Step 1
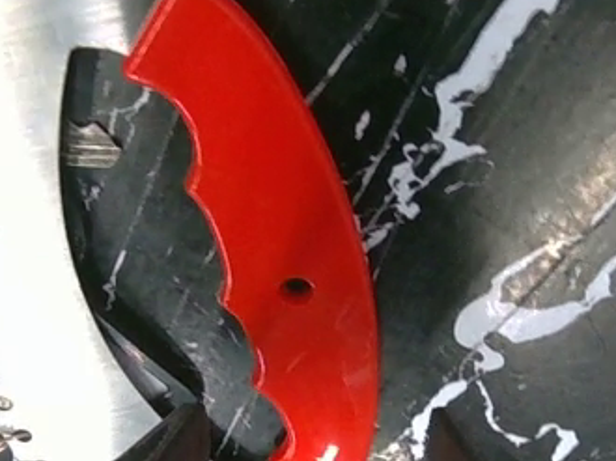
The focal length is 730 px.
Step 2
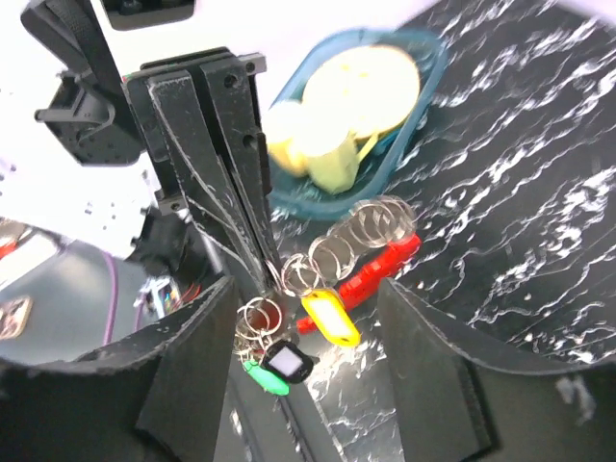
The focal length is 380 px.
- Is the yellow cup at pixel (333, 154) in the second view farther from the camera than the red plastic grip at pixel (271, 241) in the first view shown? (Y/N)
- Y.
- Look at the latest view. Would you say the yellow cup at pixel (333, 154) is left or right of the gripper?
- Right.
